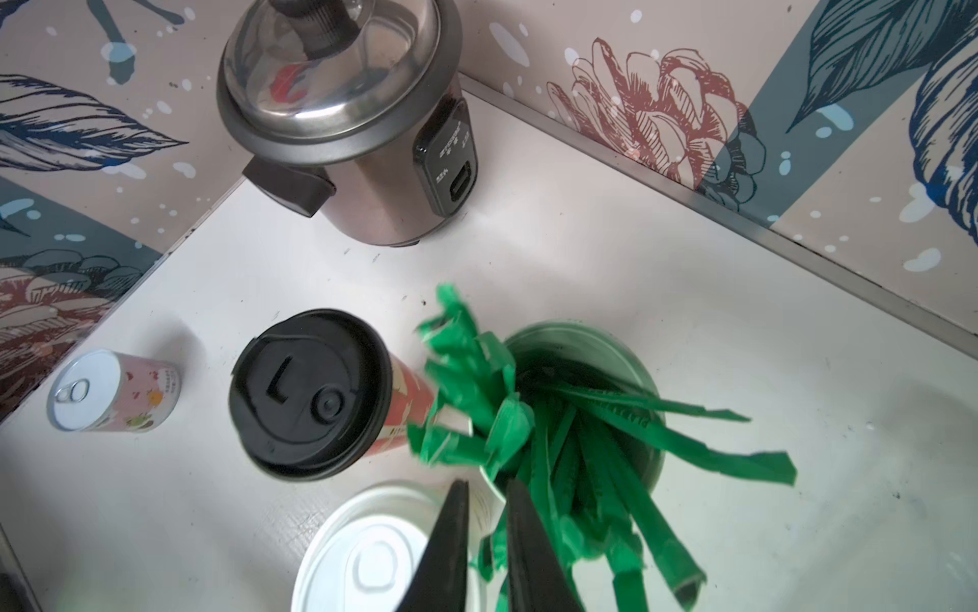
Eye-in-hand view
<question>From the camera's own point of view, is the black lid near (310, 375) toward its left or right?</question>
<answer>left</answer>
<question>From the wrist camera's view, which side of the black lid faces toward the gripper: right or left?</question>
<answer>right</answer>
